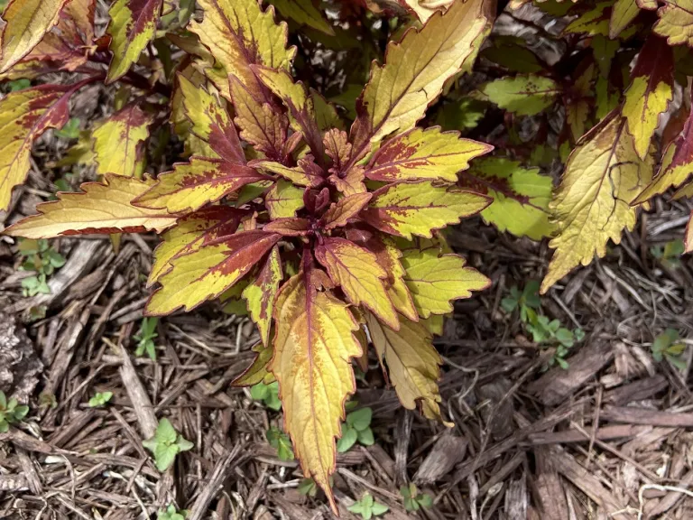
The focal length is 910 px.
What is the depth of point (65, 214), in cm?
37.2
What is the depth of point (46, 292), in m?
0.486
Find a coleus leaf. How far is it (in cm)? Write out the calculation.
Location: (314, 370)
Opposite edges: (305, 262), (334, 511)
Apparent size = sqrt((334 - 305)^2 + (511 - 262)^2) = 251 px
True size: about 9.5 cm
Depth = focal length * true size / apparent size = 910 * 9.5 / 251 = 34.4 cm
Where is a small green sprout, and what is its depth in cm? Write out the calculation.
Location: (166, 445)
Opposite edges: (161, 471), (170, 422)
Apparent size = sqrt((170 - 161)^2 + (471 - 422)^2) = 50 px
True size: about 2.5 cm
Depth = focal length * true size / apparent size = 910 * 2.5 / 50 = 45.5 cm
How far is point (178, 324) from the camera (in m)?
0.496
